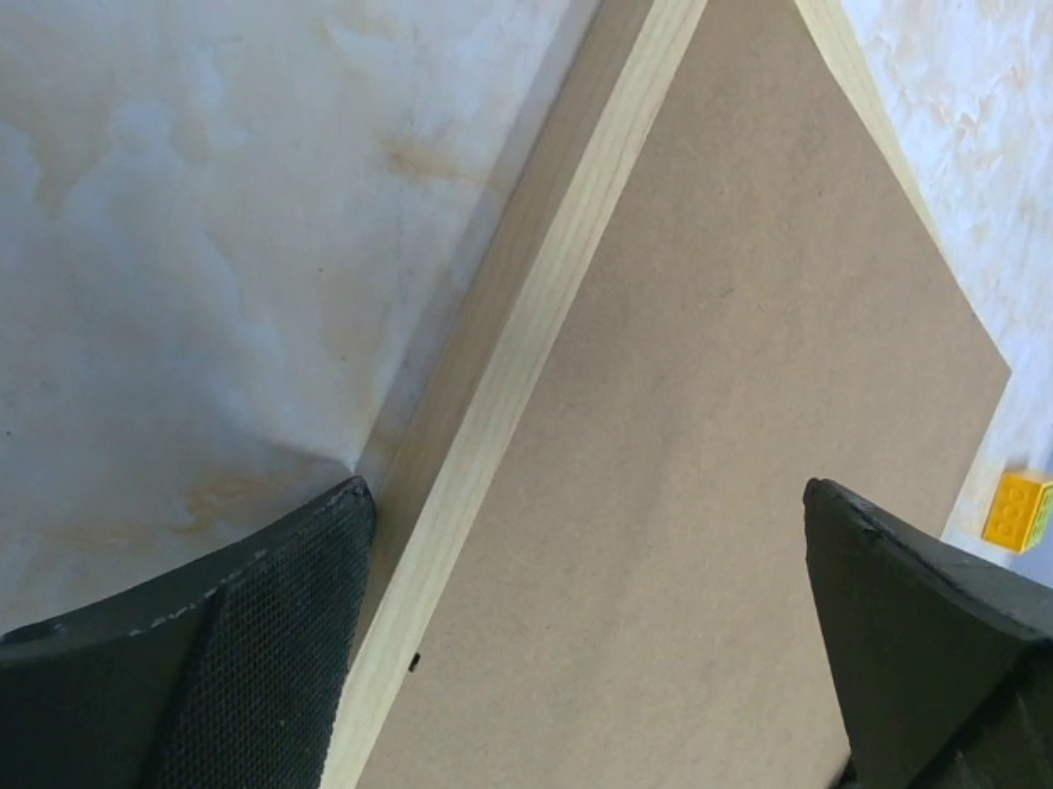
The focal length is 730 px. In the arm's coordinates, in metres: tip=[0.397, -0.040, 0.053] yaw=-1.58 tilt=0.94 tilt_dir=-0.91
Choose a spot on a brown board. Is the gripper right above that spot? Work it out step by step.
Brown board: pixel (775, 358)
Spot straight below the gripper: (505, 462)
Gap right in the picture ≈ 0.114 m
Gap up in the picture ≈ 0.002 m
Picture right, in the arm's axes = (cos(yaw), sin(yaw)) = (cos(-1.58), sin(-1.58)) = (-0.009, -1.000)
Picture up, in the arm's axes = (-sin(yaw), cos(yaw)) = (1.000, -0.009)
Move = gap right × picture right + gap up × picture up = 0.114 × (-0.009, -1.000) + 0.002 × (1.000, -0.009) = (0.001, -0.114) m
Goal = tip + move = (0.397, -0.040) + (0.001, -0.114) = (0.398, -0.154) m
Distance to move = √(0.001² + (-0.114)²) = 0.114 m
Lined up (within 0.02 m)? 0.114 ≥ 0.02, so no
